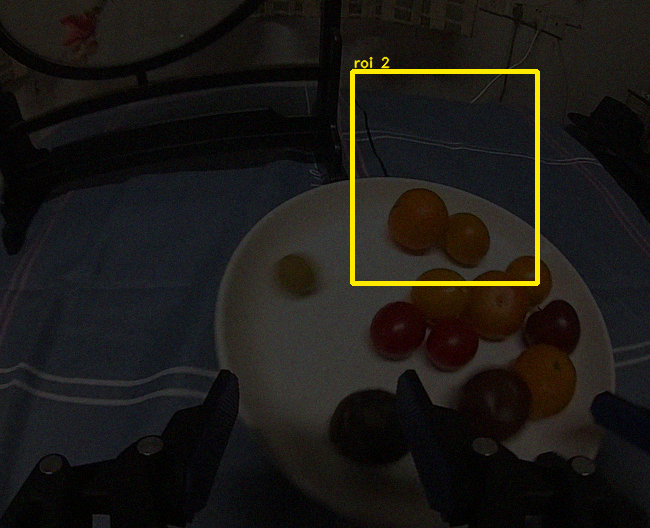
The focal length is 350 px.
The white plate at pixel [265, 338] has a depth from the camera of 192 mm.
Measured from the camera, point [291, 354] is 192 mm away.
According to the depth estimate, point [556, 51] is 827 mm from the camera.
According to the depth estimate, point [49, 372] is 171 mm from the camera.
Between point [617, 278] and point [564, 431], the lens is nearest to point [564, 431].
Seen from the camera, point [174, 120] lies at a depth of 292 mm.
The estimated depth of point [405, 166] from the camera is 368 mm.
